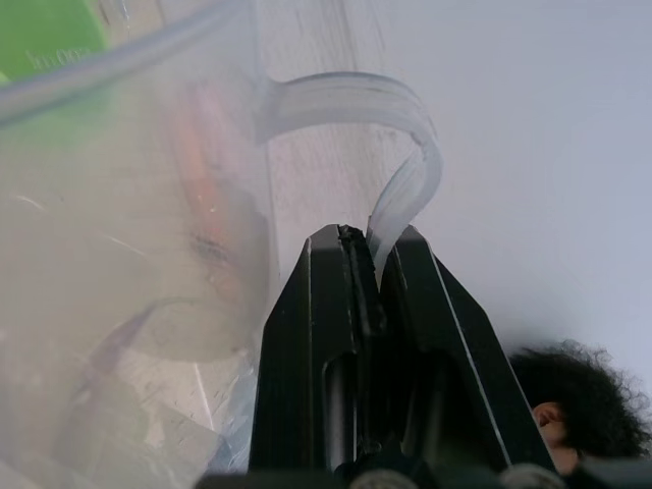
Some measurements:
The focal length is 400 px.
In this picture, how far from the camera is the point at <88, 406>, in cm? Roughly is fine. 15 cm
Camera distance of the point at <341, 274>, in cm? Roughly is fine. 6 cm
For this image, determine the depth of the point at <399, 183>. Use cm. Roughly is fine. 7 cm
